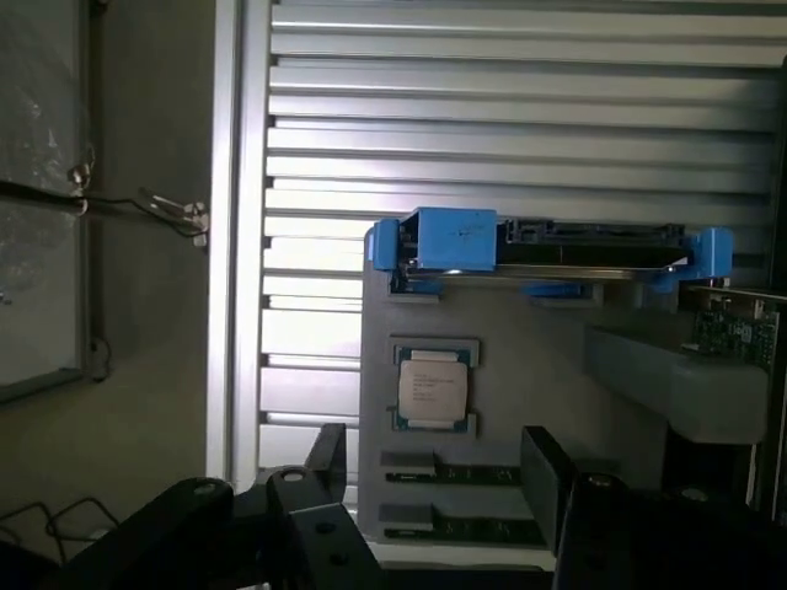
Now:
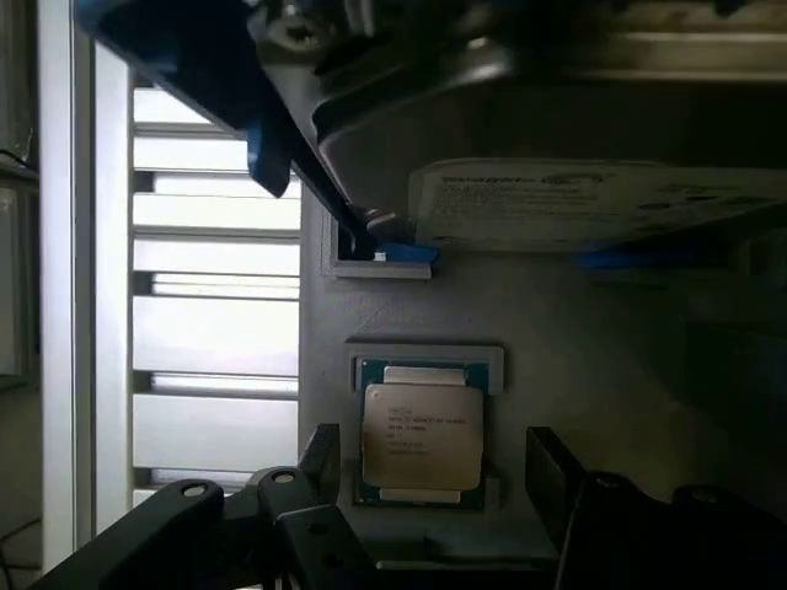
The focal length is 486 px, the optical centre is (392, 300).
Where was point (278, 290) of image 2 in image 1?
[348, 306]
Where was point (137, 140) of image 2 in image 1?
[266, 218]
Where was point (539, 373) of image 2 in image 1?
[500, 355]
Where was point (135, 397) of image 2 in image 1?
[262, 369]
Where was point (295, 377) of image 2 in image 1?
[357, 358]
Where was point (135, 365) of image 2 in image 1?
[262, 350]
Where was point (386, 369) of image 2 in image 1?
[412, 352]
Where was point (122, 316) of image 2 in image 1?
[255, 320]
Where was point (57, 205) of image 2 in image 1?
[218, 255]
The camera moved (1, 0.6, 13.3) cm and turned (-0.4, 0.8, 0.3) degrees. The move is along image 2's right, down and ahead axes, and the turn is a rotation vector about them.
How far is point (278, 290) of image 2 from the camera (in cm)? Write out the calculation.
In image 1: (348, 306)
Lens distortion: small
With the camera's turn undone = (348, 306) rotated by (0.4, -0.8, -0.3) degrees = (341, 303)
Disparity in x = 341 - 278 = 63 px
Pixels from centre = 341 - 392 = -51 px
Depth = (focal length * move right - pixels from centre * move ahead) / disparity = (486 * 1 - (-51) * 13.3) / 63 = (486 - (-678.3)) / 63 = 1164.3 / 63 = 18.5 cm
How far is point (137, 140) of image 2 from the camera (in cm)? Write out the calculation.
In image 1: (266, 218)
Lens distortion: small
With the camera's turn undone = (266, 218) rotated by (0.4, -0.8, -0.3) degrees = (258, 215)
Disparity in x = 258 - 137 = 121 px
Pixels from centre = 258 - 392 = -134 px
Depth = (focal length * move right - pixels from centre * move ahead) / disparity = (486 * 1 - (-134) * 13.3) / 121 = (486 - (-1782.2)) / 121 = 2268.2 / 121 = 18.7 cm
